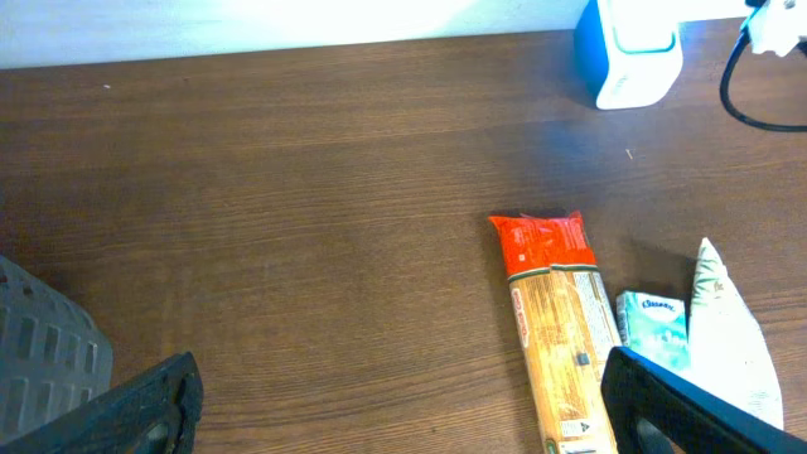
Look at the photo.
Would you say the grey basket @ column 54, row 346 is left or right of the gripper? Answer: Should be left.
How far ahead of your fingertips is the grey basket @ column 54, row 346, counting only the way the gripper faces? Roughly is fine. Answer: Approximately 12 centimetres.
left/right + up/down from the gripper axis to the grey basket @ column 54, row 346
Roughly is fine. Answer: It's 22 centimetres left and 10 centimetres down.
